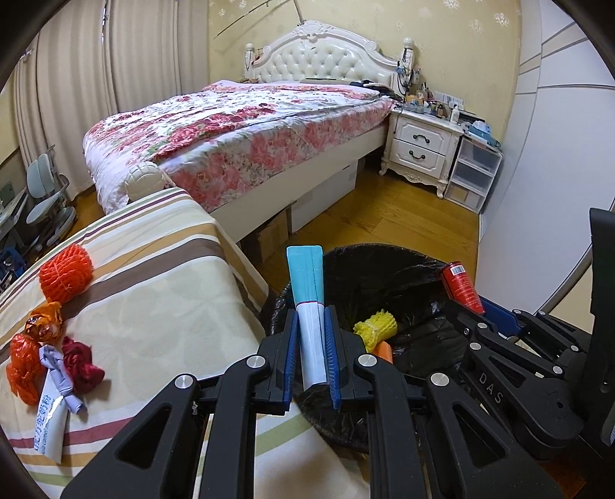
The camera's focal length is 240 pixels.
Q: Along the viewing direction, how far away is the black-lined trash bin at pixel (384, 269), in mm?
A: Roughly 341mm.
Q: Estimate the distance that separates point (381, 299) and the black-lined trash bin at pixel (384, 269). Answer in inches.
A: 2.3in
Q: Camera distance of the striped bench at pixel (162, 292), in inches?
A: 7.0in.
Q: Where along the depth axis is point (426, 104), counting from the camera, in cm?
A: About 135.1cm from the camera.
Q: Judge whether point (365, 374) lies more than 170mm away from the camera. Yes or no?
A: no
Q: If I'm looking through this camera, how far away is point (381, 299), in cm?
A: Approximately 36.8cm.
